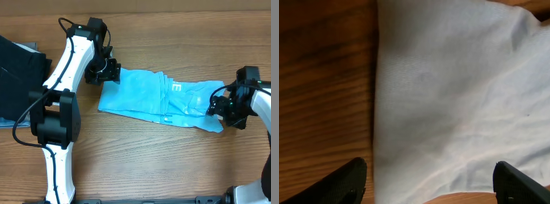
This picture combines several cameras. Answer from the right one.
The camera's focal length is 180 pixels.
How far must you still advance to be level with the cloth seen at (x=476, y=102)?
5.0 centimetres
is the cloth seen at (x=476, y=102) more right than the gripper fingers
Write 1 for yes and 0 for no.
1
